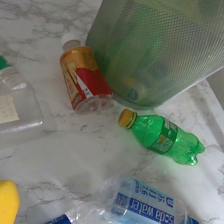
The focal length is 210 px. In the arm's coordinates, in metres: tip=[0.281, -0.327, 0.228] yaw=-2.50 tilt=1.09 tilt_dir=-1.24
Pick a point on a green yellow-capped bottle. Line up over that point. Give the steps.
Green yellow-capped bottle: at (163, 137)
Where the gripper would land: (36, 220)
Error right in the image: about 0.166 m
Error up in the image: about 0.132 m
Image right, in the arm's axes = (cos(yaw), sin(yaw)) = (cos(-2.50), sin(-2.50)) = (-0.801, -0.598)
Image up, in the arm's axes = (-sin(yaw), cos(yaw)) = (0.598, -0.801)
Move = error right * image right + error up * image up = 0.166 * (-0.801, -0.598) + 0.132 * (0.598, -0.801) = (-0.054, -0.205) m
Goal = tip + move = (0.281, -0.327) + (-0.054, -0.205) = (0.227, -0.532) m
Distance to move = sqrt((-0.054)^2 + (-0.205)^2) = 0.212 m
Lined up before moving (within 0.02 m)? 0.212 >= 0.02, so no
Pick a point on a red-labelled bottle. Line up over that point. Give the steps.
Red-labelled bottle: at (84, 79)
Where the gripper would land: (36, 220)
Error right in the image: about 0.020 m
Error up in the image: about 0.190 m
Image right, in the arm's axes = (cos(yaw), sin(yaw)) = (cos(-2.50), sin(-2.50)) = (-0.801, -0.598)
Image up, in the arm's axes = (-sin(yaw), cos(yaw)) = (0.598, -0.801)
Move = error right * image right + error up * image up = 0.020 * (-0.801, -0.598) + 0.190 * (0.598, -0.801) = (0.098, -0.164) m
Goal = tip + move = (0.281, -0.327) + (0.098, -0.164) = (0.379, -0.491) m
Distance to move = sqrt(0.098^2 + (-0.164)^2) = 0.191 m
Lined up before moving (within 0.02 m)? 0.191 >= 0.02, so no
